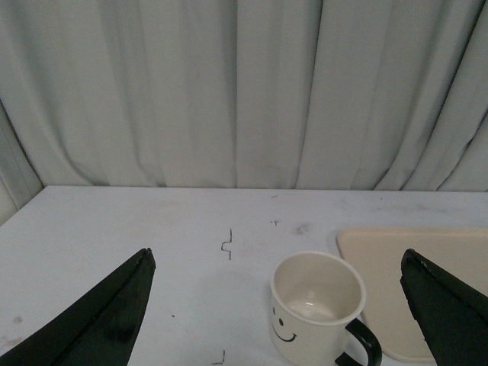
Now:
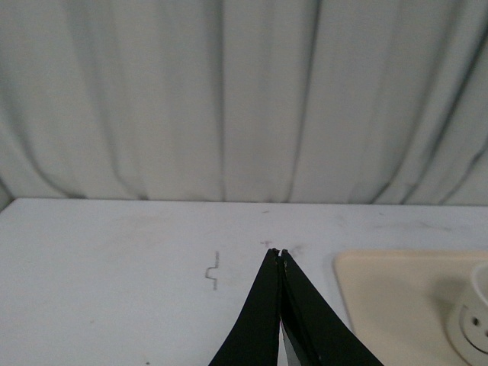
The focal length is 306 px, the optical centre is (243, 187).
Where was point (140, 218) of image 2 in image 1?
[160, 202]
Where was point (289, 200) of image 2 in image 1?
[296, 186]
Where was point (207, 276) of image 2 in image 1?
[222, 249]
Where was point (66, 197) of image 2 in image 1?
[92, 184]
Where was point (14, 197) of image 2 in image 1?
[44, 185]
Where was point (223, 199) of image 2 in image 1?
[235, 186]
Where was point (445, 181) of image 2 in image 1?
[440, 167]
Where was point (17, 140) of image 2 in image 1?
[52, 131]
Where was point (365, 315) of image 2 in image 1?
[365, 280]
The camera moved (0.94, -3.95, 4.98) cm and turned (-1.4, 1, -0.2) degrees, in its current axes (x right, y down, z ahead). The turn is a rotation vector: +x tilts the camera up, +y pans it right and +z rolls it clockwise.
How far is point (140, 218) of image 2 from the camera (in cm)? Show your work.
In image 1: (160, 202)
Lens distortion: small
With the camera's turn undone = (160, 202) rotated by (1.4, -1, 0.2) degrees = (154, 194)
Shift in y = 194 - 218 = -24 px
Pixels from centre = 194 - 187 = 7 px
Depth = (focal length * move down - pixels from centre * move ahead) / shift = (306 * (-3.95) - 7 * 4.98) / (-24) = (-1208.7 - 34.86) / (-24) = -1243.56 / (-24) = 51.8 cm
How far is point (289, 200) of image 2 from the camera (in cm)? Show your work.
In image 1: (296, 186)
Lens distortion: small
With the camera's turn undone = (296, 186) rotated by (1.4, -1, 0.2) degrees = (291, 179)
Shift in y = 179 - 200 = -21 px
Pixels from centre = 179 - 187 = -8 px
Depth = (focal length * move down - pixels from centre * move ahead) / shift = (306 * (-3.95) - (-8) * 4.98) / (-21) = (-1208.7 - (-39.84)) / (-21) = -1168.86 / (-21) = 55.7 cm
